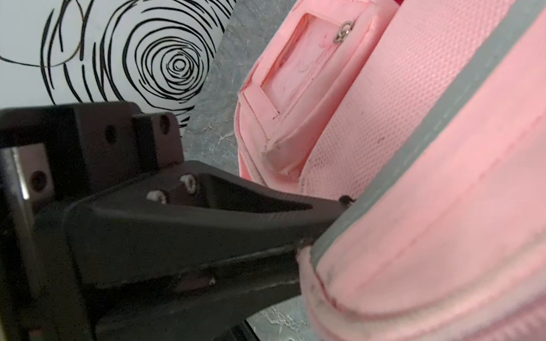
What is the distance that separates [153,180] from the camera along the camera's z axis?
0.14 metres

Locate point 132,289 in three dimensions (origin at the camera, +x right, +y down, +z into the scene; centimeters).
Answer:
(-4.1, 3.3, 12.1)

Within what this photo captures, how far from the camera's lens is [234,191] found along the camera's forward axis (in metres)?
0.14

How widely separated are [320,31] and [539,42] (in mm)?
176

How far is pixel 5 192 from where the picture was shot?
4.48 inches

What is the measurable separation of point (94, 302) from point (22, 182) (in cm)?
3.6

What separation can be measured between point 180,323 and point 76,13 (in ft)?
1.81

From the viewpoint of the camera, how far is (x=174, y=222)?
0.349 feet

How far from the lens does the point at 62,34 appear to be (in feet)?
1.81

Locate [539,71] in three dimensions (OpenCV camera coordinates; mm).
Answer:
(49, -17, 59)

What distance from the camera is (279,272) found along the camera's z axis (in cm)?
11.4

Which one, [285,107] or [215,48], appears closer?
[285,107]

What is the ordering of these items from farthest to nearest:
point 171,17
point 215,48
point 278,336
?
point 215,48 > point 171,17 > point 278,336

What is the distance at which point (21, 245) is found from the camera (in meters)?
0.11

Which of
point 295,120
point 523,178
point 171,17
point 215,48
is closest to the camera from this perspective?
point 523,178

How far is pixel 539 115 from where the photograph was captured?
0.187 ft

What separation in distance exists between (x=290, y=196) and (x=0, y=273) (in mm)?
81

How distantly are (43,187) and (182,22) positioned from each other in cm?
54.6

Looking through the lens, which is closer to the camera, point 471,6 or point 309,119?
point 471,6

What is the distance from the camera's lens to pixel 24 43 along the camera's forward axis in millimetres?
537

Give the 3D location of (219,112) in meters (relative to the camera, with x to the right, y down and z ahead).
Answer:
(-0.070, -0.077, 0.530)

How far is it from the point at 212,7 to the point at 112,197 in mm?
572

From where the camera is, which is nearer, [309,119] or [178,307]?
[178,307]
